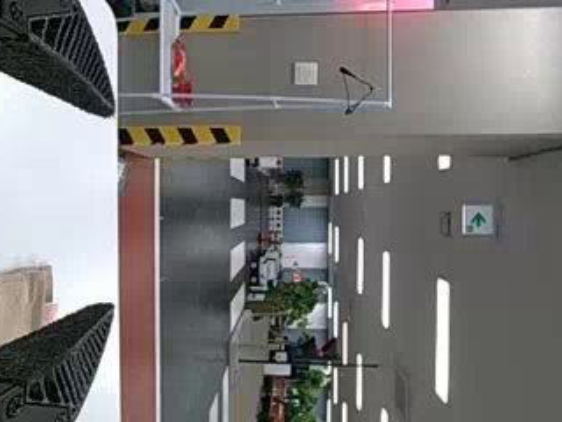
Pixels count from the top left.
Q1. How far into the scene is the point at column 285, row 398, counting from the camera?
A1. Relative to the camera, the point at column 285, row 398 sits at a depth of 11.67 meters.

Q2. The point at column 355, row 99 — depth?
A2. The point at column 355, row 99 lies at roughly 2.08 meters from the camera.

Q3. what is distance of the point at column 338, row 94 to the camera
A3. The distance from the camera to the point at column 338, row 94 is 2.09 meters.

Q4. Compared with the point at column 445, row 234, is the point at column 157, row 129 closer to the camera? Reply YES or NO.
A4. YES

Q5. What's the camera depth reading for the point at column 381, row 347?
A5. The point at column 381, row 347 lies at roughly 6.73 meters from the camera.

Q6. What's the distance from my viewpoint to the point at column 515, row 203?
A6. The point at column 515, row 203 is at a depth of 2.79 meters.

